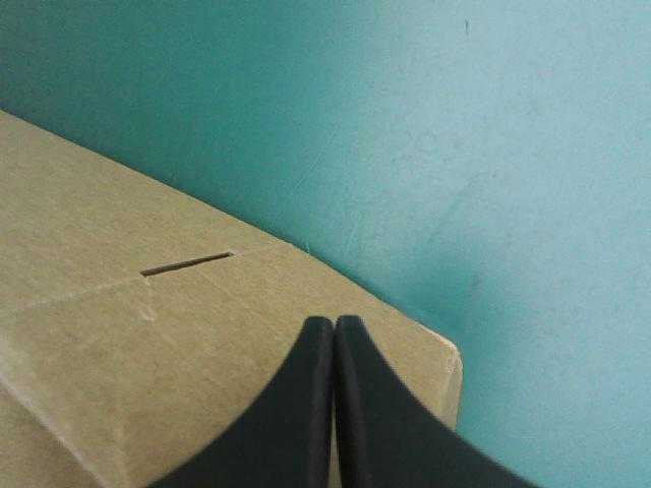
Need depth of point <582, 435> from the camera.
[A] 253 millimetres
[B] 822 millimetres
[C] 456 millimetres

A

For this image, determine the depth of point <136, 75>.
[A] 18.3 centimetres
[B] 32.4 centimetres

B

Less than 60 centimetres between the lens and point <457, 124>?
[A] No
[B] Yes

B

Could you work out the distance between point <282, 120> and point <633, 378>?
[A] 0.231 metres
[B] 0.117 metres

A

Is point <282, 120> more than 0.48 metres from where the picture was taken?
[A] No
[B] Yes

A

